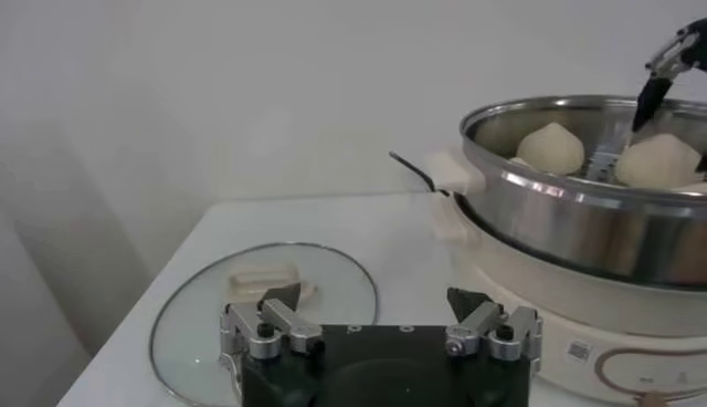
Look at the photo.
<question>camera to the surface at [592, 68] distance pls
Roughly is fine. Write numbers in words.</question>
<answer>six hundred eleven millimetres</answer>
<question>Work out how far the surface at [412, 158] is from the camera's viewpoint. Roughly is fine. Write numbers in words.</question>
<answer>six hundred ninety-five millimetres</answer>
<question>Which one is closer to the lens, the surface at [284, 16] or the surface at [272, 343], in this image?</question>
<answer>the surface at [272, 343]</answer>
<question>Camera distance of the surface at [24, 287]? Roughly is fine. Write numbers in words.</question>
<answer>six hundred fifty-nine millimetres</answer>
